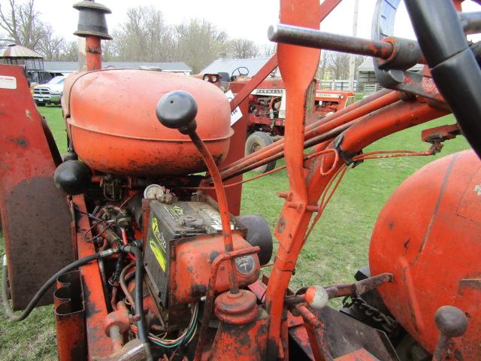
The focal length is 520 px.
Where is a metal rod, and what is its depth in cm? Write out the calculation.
Position in the image: (220, 203)
Edge pixels: (195, 131), (238, 290)
Span in pixels = sqrt((238 - 195)^2 + (290 - 131)^2) = 165 px
Physical span ≈ 28.1 cm
Distance from the camera = focal length * physical span / span in pixels = 520 * 28.1 / 165 = 88.6 cm
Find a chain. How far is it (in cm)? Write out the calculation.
Position in the image: (373, 314)
Edge pixels: (345, 297), (397, 329)
Span in pixels = sqrt((397 - 345)^2 + (329 - 297)^2) = 61 px
Physical span ≈ 13.6 cm
Distance from the camera = focal length * physical span / span in pixels = 520 * 13.6 / 61 = 115.9 cm
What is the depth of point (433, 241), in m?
0.94
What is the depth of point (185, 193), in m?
1.37
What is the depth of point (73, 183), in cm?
125.6
